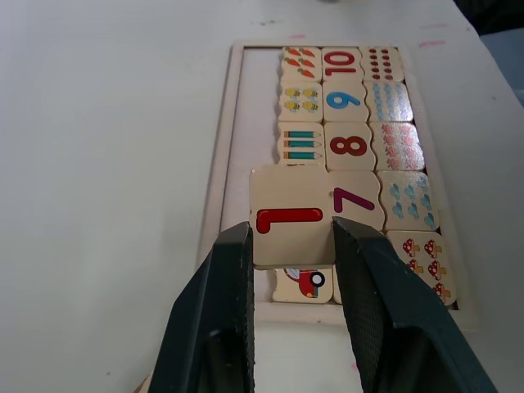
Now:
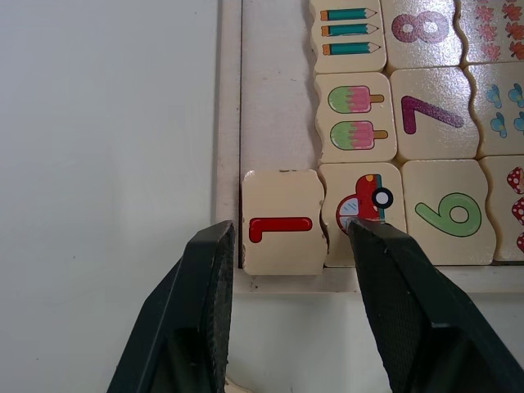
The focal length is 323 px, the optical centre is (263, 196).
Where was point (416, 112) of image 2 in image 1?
[343, 198]
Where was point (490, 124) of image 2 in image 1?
[392, 209]
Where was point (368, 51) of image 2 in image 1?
[314, 157]
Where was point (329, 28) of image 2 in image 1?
[289, 142]
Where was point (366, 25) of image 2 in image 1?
[313, 142]
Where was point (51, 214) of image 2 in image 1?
[80, 251]
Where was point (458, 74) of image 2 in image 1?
[372, 176]
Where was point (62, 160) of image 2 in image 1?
[95, 214]
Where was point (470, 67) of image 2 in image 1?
[380, 172]
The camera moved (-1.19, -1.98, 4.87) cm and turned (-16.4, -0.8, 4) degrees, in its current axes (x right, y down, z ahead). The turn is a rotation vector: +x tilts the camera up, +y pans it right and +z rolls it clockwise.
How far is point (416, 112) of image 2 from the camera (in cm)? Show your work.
Same point in image 1: (343, 198)
Lens distortion: small
Corrected for the turn = (343, 198) rotated by (16.4, 0.8, -4) degrees = (348, 97)
Shift in x = 348 − 416 = -68 px
Pixels from centre = 348 − 263 = 85 px
Depth = (focal length × move right − pixels from centre × move ahead) / shift = (323 × (-1.19) − 85 × 4.87) / (-68) = (-384.37 − 413.95) / (-68) = -798.32 / (-68) = 11.7 cm
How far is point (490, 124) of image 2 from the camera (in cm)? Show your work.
Same point in image 1: (392, 209)
Lens distortion: small
Corrected for the turn = (392, 209) rotated by (16.4, 0.8, -4) degrees = (399, 105)
Shift in x = 399 − 490 = -91 px
Pixels from centre = 399 − 263 = 136 px
Depth = (focal length × move right − pixels from centre × move ahead) / shift = (323 × (-1.19) − 136 × 4.87) / (-91) = (-384.37 − 662.32) / (-91) = -1046.69 / (-91) = 11.5 cm
